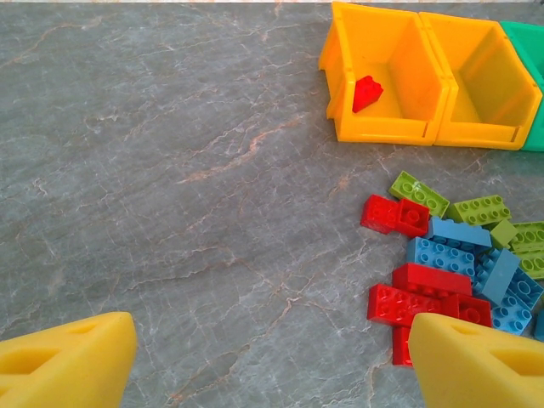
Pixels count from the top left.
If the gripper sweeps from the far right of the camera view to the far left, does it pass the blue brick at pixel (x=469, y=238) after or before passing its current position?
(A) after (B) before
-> (B)
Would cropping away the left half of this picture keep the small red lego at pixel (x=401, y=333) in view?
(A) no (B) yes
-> (B)
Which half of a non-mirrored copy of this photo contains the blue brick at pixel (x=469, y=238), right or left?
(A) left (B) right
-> (B)
